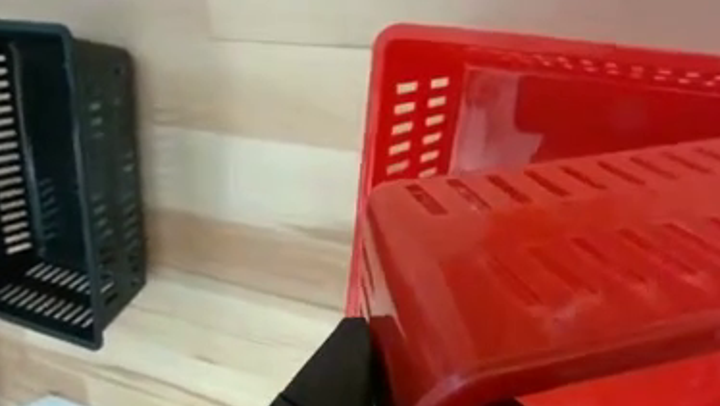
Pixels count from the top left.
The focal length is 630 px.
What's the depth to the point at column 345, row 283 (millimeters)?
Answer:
About 297 mm.
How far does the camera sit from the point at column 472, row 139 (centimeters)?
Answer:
It's about 25.3 cm away.
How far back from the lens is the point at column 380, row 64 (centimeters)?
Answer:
Approximately 20.0 cm.
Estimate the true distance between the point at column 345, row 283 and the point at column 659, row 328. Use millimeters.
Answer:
I get 234 mm.
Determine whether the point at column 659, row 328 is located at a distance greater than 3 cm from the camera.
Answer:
Yes
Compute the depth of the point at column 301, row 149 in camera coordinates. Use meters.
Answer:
It's roughly 0.288 m from the lens.
